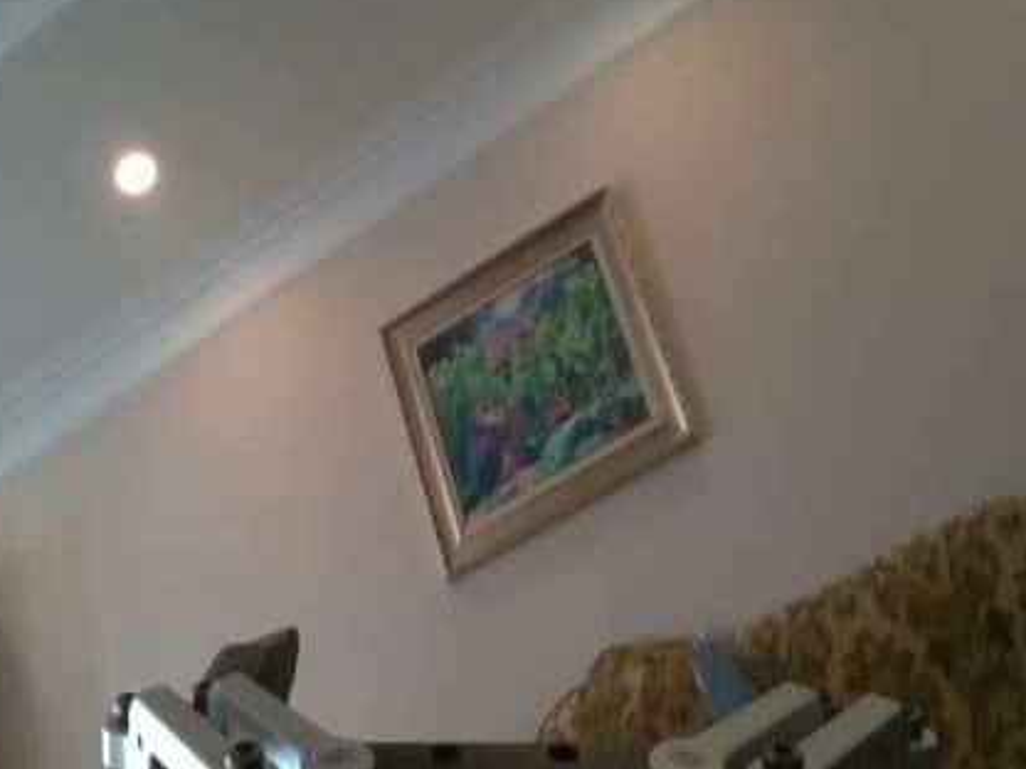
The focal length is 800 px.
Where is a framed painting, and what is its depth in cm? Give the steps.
Location: (543, 380)
Opposite edges: (414, 449), (652, 314)
Span in the image = √((652 - 414)² + (449 - 314)²) = 274 px
Actual span ≈ 77.9 cm
Distance = focal length · actual span / span in the image = 800 · 77.9 / 274 = 227.4 cm
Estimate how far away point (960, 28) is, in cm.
224.6
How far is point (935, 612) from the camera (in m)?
1.730
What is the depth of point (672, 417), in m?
2.288
